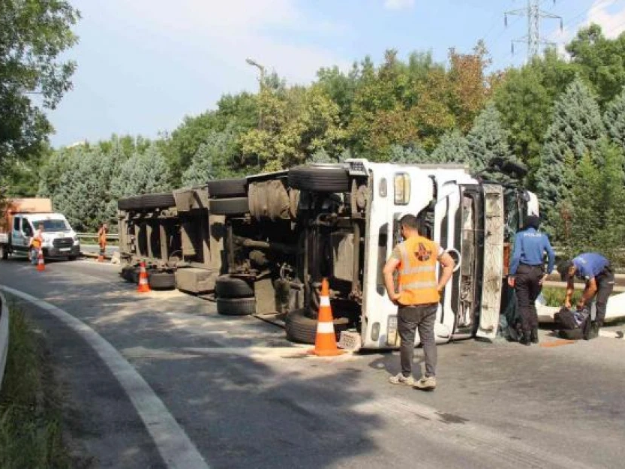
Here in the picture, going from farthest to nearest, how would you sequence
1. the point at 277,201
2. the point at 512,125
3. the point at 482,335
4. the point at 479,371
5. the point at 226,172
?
the point at 226,172, the point at 512,125, the point at 277,201, the point at 482,335, the point at 479,371

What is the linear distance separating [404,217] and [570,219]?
30.1 ft

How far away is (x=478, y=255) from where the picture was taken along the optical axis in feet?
28.5

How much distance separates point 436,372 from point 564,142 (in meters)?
17.9

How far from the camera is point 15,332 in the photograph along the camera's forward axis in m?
7.65

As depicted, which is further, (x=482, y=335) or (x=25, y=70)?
(x=25, y=70)

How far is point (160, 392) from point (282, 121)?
115 feet

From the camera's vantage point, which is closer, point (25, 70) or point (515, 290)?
point (515, 290)

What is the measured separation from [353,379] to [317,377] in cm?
40

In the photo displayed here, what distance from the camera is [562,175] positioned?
22453 mm

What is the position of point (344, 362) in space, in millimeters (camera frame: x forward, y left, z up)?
(8038, -368, -1496)

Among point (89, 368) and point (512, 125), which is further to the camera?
point (512, 125)

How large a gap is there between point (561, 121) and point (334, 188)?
56.4 feet

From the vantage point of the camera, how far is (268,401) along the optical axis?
20.7 feet

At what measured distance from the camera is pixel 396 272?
7.82 m

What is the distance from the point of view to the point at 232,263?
12.8 metres

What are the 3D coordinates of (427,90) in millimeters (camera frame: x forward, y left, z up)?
(36008, -6000, 7528)

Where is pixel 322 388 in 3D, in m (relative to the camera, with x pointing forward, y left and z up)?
(6.81, -0.10, -1.52)

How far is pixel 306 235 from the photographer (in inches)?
384

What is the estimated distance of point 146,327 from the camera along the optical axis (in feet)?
36.8

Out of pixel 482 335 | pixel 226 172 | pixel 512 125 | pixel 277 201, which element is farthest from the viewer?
pixel 226 172

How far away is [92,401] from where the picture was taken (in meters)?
6.46

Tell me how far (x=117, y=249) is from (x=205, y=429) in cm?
2998
